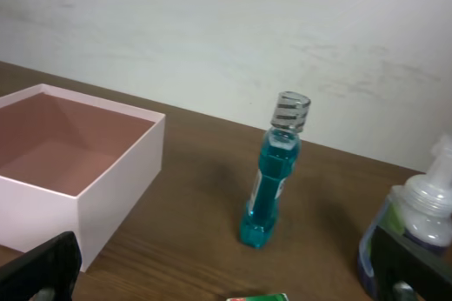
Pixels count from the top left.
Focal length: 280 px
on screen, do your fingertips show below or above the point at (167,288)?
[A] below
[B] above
[B] above
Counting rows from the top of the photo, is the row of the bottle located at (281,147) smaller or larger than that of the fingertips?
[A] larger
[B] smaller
[B] smaller
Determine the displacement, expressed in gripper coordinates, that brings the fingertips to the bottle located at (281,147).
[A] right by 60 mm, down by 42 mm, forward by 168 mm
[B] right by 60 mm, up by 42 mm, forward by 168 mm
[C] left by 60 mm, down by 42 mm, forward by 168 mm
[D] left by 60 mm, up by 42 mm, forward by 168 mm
[A] right by 60 mm, down by 42 mm, forward by 168 mm
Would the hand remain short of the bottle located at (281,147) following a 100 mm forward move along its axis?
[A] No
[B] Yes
[B] Yes
